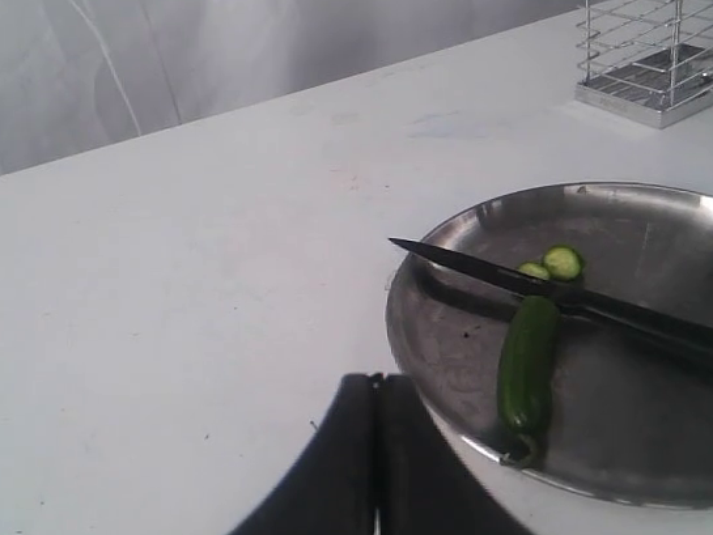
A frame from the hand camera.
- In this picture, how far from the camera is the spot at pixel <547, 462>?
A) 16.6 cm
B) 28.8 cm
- B) 28.8 cm
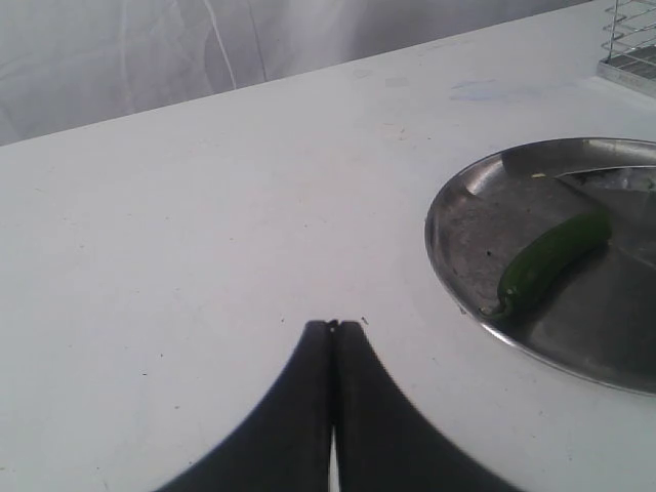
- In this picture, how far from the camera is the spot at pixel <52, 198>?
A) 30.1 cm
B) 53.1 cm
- B) 53.1 cm
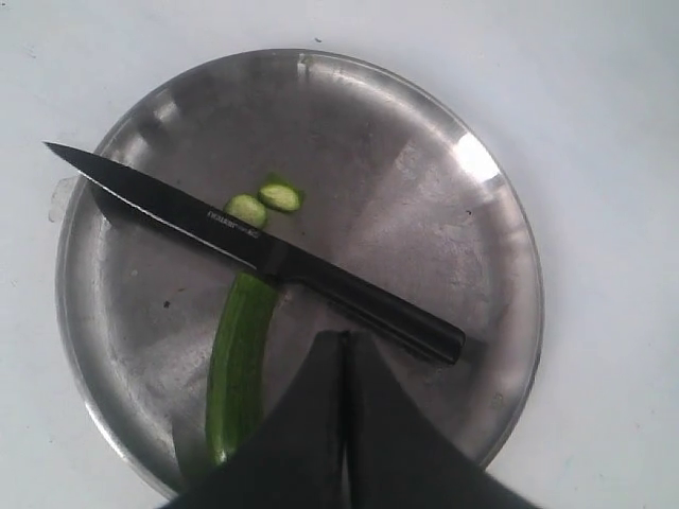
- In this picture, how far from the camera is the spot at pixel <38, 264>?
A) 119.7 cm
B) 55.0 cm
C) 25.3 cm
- C) 25.3 cm
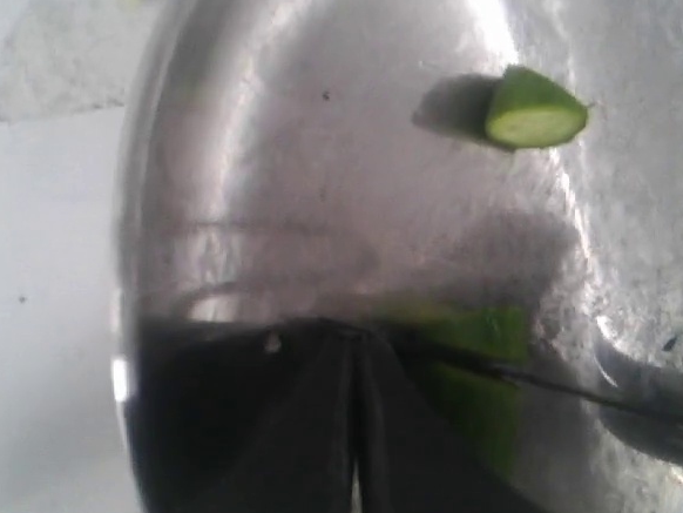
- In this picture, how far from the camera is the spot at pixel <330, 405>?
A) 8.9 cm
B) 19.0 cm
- A) 8.9 cm
